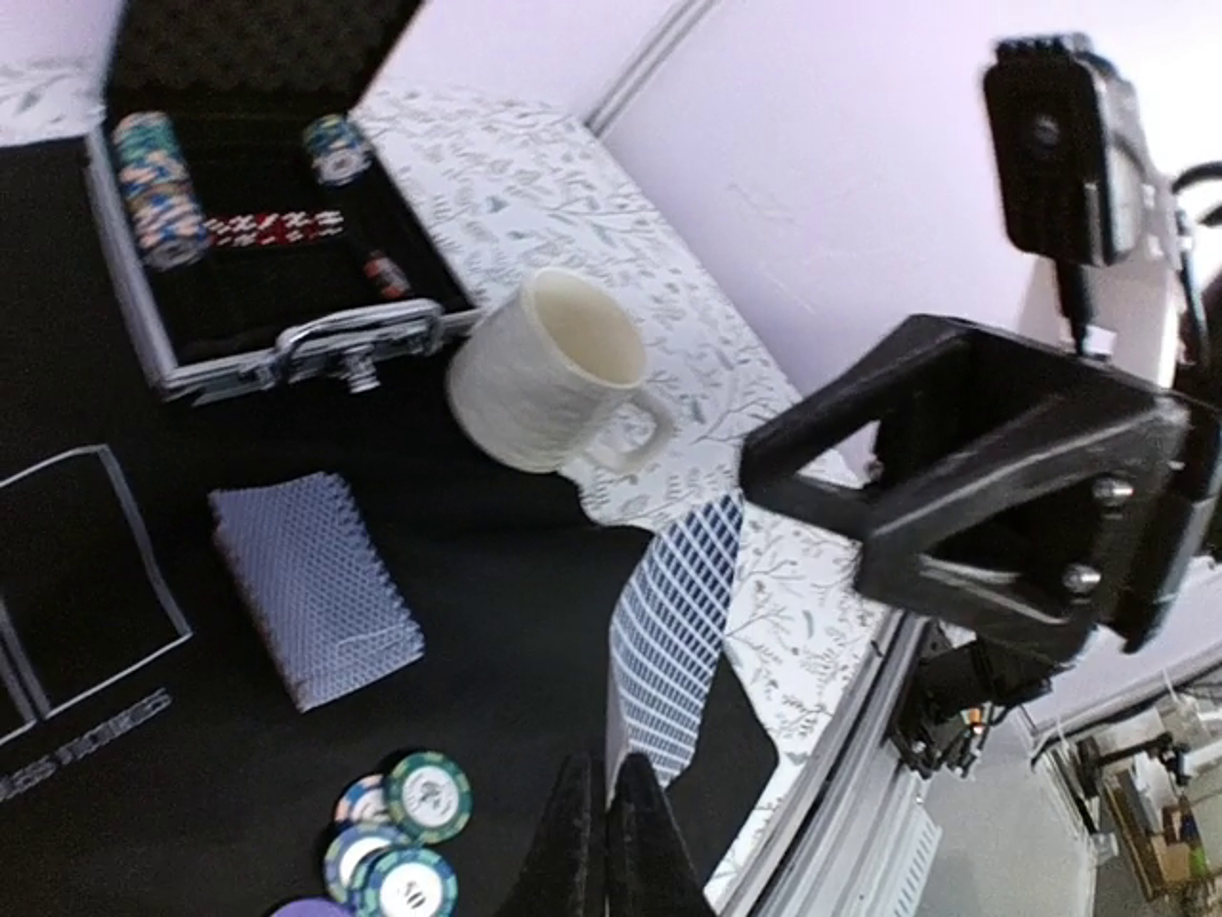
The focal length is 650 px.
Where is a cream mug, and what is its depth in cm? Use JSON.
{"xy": [545, 371], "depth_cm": 33.6}
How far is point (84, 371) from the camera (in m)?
0.24
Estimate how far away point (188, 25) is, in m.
0.27
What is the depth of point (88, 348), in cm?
24.3
